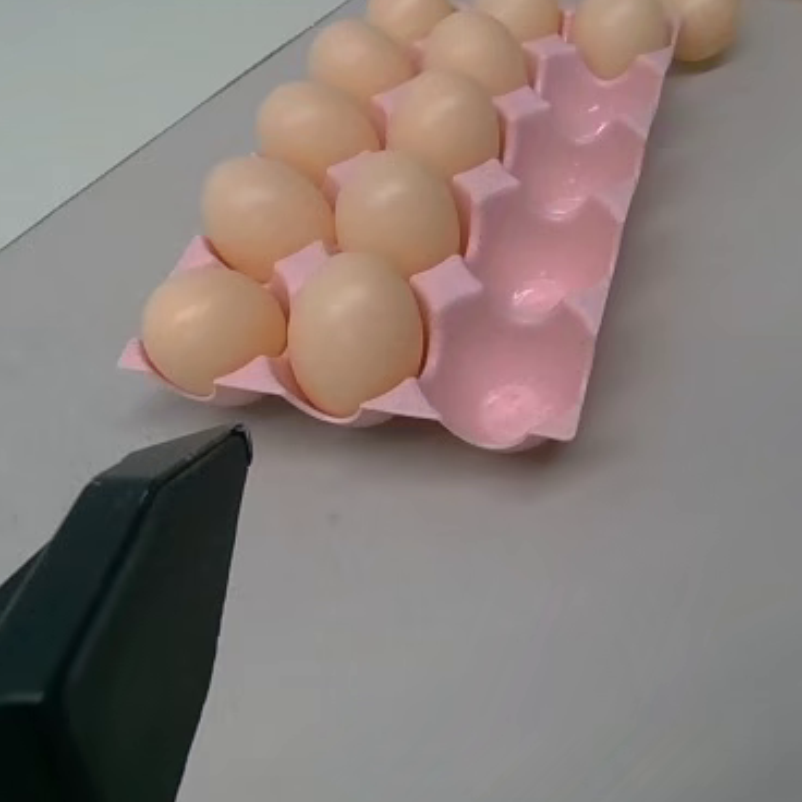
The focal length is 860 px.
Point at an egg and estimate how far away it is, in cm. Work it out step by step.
Pixel: (354, 321)
Opposite edges: (293, 366), (412, 292)
Size in the image = √((412 - 293)² + (366 - 292)²) = 140 px
Real size ≈ 3.9 cm
Distance = focal length × real size / size in the image = 860 × 3.9 / 140 = 24.0 cm
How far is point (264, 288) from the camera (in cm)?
26.4
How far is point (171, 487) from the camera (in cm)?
7.7
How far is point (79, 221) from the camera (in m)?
0.358
